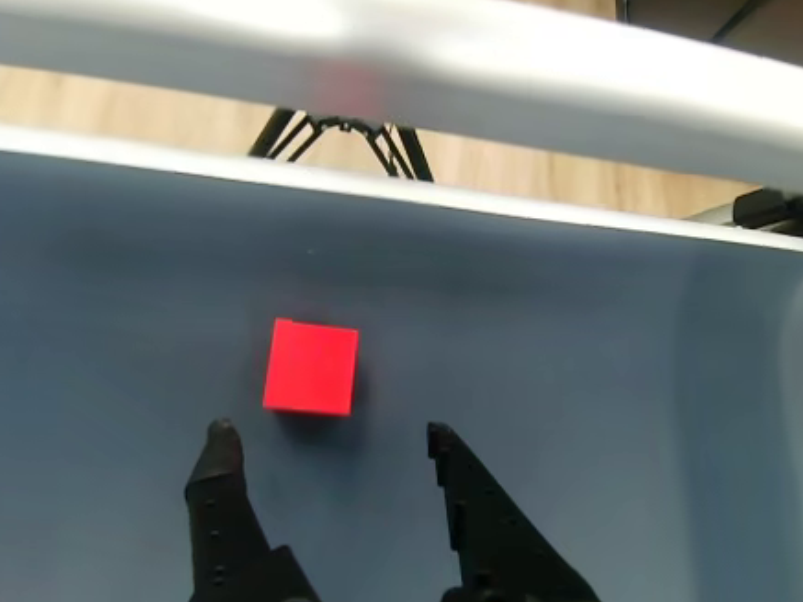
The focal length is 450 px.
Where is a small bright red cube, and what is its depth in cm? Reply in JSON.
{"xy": [309, 380], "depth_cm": 15.8}
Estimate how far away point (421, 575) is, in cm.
18.0
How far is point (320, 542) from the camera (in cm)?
17.6
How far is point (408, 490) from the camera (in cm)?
18.6
